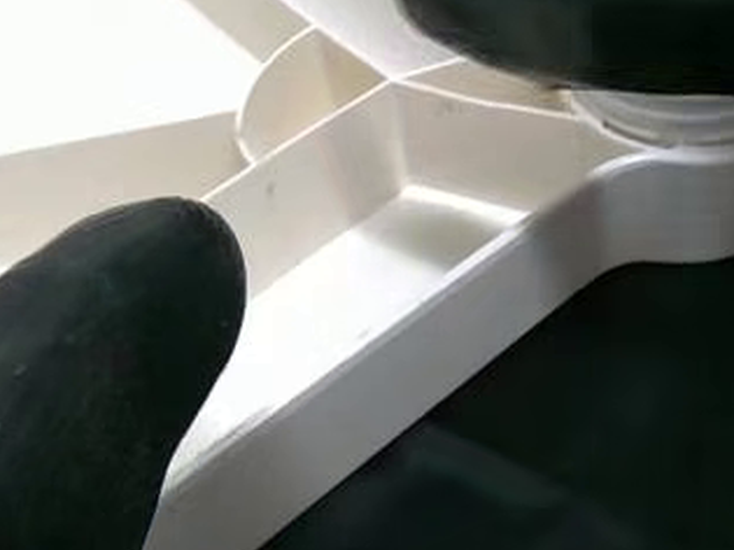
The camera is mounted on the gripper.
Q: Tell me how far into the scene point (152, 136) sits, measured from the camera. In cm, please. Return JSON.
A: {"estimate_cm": 18.3}
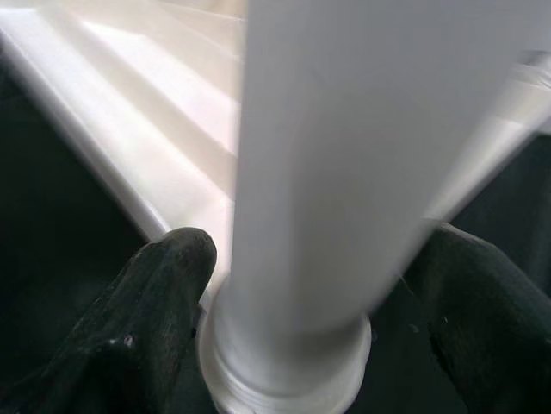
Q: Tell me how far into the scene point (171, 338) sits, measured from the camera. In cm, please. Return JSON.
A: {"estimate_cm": 6.8}
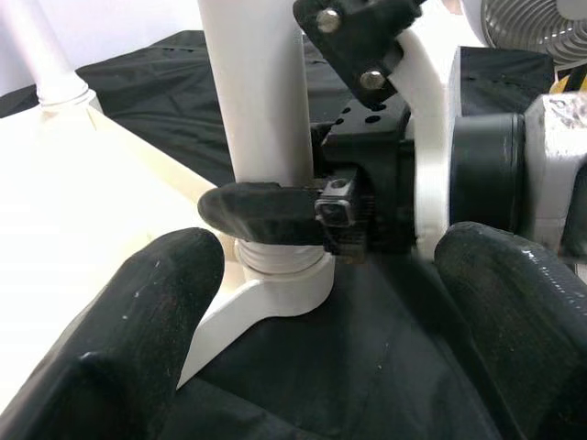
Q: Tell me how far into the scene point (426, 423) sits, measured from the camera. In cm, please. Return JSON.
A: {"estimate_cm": 14.6}
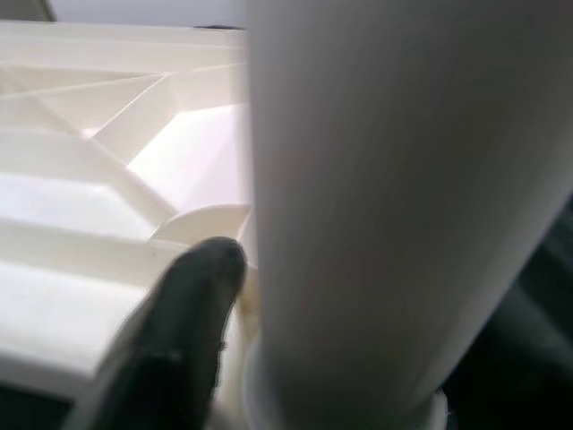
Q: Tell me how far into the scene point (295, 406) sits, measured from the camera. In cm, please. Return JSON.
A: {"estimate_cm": 6.9}
